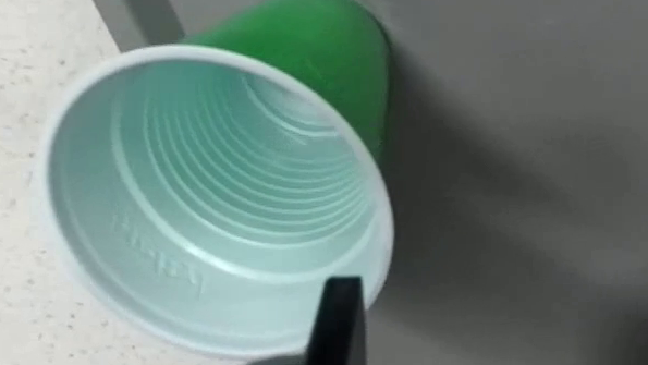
how far is it point (110,132) to point (457,70)
(Unit: m) Return JSON.
Answer: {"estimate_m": 0.133}
From the camera, how far is point (289,67)? (Unit: m) Return JSON.
Answer: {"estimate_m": 0.182}
Work out whether point (462,40) or point (71,196) is the more distant one. Return JSON.
Answer: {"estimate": "point (462,40)"}
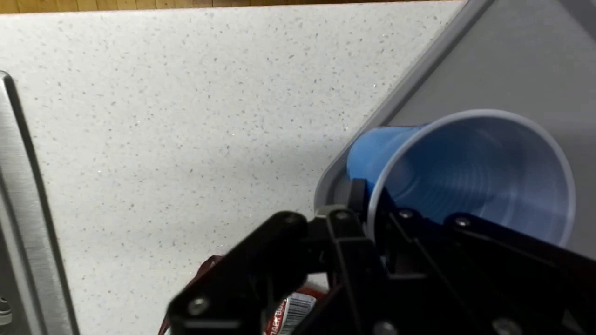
how far is it point (406,111) to point (139,154)
(Unit: m) Return JSON.
Answer: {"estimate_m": 0.242}
From the camera, how far is point (336,129)? (Unit: m) Return JSON.
Answer: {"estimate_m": 0.309}
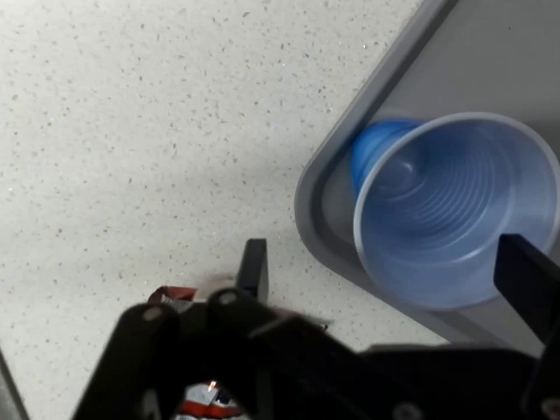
how far is it point (38,100) to point (9,374)
(Unit: m) Return JSON.
Answer: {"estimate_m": 0.218}
From the camera, how far is point (256,389)? (Unit: m) Return JSON.
Answer: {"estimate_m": 0.101}
